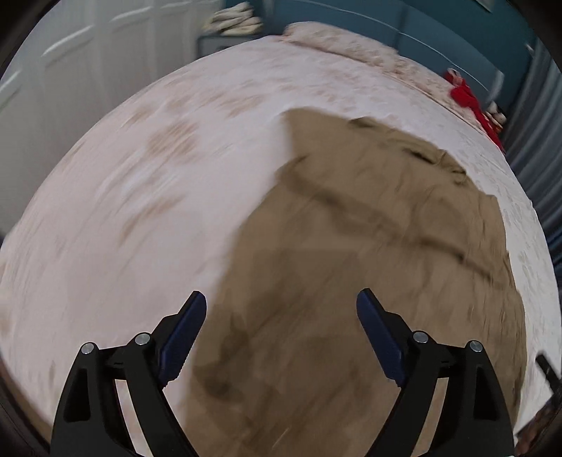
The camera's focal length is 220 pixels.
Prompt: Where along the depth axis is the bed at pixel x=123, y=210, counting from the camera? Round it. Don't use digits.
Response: twenty centimetres

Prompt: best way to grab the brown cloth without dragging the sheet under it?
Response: Pinch a raised fold and lift straight up.

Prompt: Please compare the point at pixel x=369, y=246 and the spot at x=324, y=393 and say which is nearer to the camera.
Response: the spot at x=324, y=393

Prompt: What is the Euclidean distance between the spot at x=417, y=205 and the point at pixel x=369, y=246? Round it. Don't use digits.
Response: eleven centimetres

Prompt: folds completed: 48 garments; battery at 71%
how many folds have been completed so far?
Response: 48 garments

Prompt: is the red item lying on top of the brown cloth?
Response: No, it's beyond it, near the headboard.

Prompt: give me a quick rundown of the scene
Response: A bed with a pale patterned sheet fills most of the view, with a large brown cloth or garment spread over it. A blue-teal headboard and a small red item are at the far end, and a white panelled surface is at the upper left. Two dark gripper fingers reach in from the bottom, and the image has some motion blur.

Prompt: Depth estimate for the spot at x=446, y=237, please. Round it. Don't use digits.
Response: twenty-one centimetres

